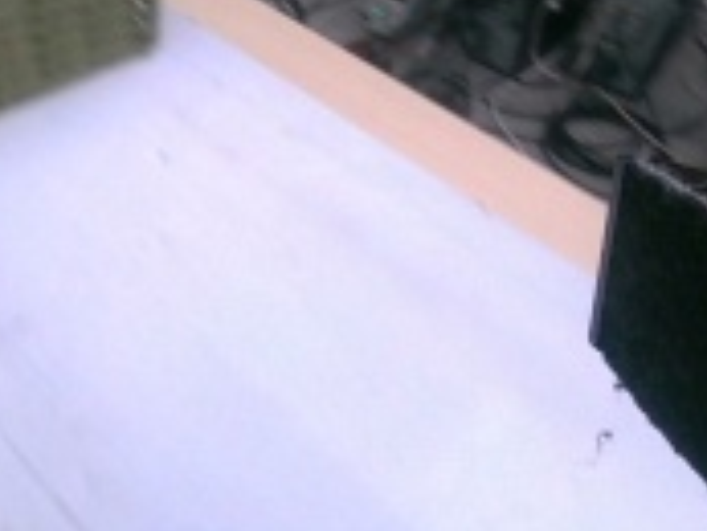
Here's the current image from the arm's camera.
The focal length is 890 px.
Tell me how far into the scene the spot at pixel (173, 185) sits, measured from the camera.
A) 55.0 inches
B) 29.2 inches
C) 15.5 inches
C
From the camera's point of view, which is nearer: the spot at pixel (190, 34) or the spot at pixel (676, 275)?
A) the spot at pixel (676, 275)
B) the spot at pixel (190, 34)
A
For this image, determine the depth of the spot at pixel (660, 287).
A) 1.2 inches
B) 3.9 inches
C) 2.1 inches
B
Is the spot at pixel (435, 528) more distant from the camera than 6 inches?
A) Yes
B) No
A
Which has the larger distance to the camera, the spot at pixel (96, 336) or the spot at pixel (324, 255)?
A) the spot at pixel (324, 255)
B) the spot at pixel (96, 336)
A
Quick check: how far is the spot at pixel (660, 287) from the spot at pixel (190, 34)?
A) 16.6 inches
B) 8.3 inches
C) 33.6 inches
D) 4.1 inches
A
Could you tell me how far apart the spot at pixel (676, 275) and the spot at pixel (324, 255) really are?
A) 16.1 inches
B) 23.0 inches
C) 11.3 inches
C
